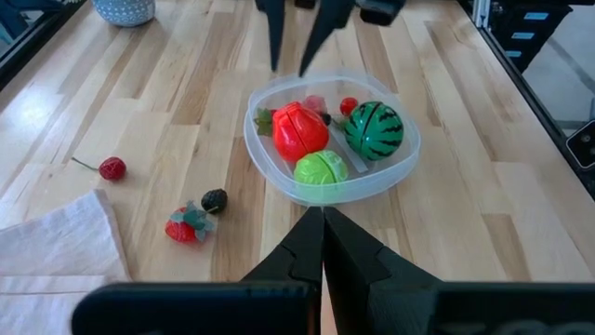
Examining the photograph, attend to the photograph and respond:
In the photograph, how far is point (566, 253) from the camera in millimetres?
289

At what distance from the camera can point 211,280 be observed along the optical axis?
0.262m

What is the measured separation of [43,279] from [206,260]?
133 millimetres

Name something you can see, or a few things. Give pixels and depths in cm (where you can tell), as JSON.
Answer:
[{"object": "cherry", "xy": [112, 168], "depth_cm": 31.4}, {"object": "green apple", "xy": [321, 167], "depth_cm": 28.4}, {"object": "red apple", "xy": [299, 132], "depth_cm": 30.5}, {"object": "strawberry", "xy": [189, 224], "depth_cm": 27.2}, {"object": "small red berry", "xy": [349, 104]}, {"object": "striped melon", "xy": [376, 129], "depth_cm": 29.6}]

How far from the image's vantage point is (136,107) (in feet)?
1.289

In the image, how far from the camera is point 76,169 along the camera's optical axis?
32.8cm

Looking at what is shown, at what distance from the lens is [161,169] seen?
0.333 m

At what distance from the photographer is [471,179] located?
1.118 ft

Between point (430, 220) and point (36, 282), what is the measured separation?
0.360 meters

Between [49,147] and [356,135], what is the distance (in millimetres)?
350

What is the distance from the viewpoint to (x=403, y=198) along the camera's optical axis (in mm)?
321

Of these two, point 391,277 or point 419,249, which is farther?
point 419,249

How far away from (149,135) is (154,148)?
0.95 inches

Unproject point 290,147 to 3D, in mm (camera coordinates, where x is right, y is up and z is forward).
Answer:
(-10, 25, 307)

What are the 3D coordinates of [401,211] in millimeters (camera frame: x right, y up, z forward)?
(105, -41, 311)

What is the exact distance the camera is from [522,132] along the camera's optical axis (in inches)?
15.37

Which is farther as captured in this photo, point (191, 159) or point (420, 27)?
point (420, 27)

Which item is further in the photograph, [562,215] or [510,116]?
[510,116]
